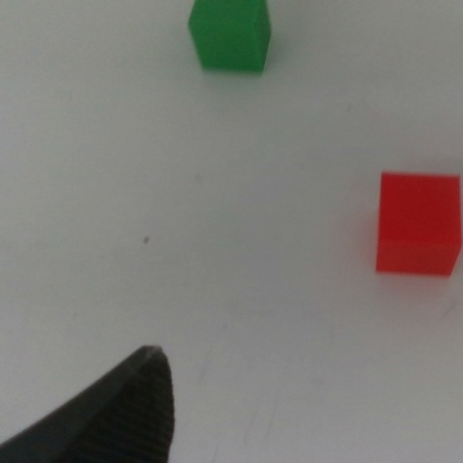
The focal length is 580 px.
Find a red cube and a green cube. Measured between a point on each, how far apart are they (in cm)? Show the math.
Red cube: pixel (419, 199), depth ≈ 35.9 cm
Green cube: pixel (229, 23), depth ≈ 44.2 cm
Offset across the image ≈ 19.0 cm
Depth offset = 44.2 − 35.9 = 8.3 cm
Distance = √(offset across the image² + depth offset²) = √(19.0² + 8.3²) = 20.7 cm
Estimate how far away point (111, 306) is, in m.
0.390
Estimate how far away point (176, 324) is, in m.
0.382
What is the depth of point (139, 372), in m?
0.100
